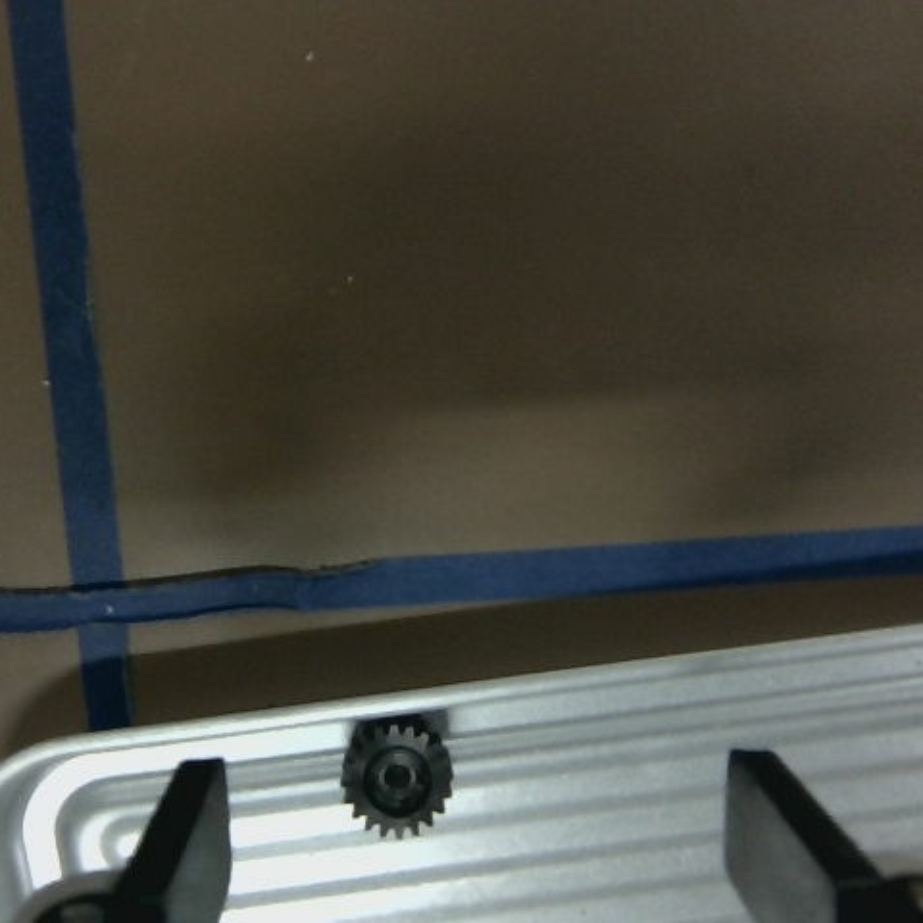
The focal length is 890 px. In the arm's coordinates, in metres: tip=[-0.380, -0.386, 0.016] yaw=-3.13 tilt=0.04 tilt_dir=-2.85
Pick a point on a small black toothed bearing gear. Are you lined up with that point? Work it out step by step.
Small black toothed bearing gear: at (395, 768)
Spot straight below the gripper: (457, 723)
Error right in the image ~ -0.014 m
Error up in the image ~ -0.008 m
Image right, in the arm's axes = (cos(yaw), sin(yaw)) = (cos(-3.13), sin(-3.13)) = (-1.000, -0.012)
Image up, in the arm's axes = (-sin(yaw), cos(yaw)) = (0.012, -1.000)
Move = error right * image right + error up * image up = -0.014 * (-1.000, -0.012) + (-0.008) * (0.012, -1.000) = (0.014, 0.008) m
Goal = tip + move = (-0.380, -0.386) + (0.014, 0.008) = (-0.366, -0.378) m
Distance to move = sqrt(0.014**2 + 0.008**2) = 0.016 m
Lined up (within 0.02 m)? 0.016 < 0.02, so yes
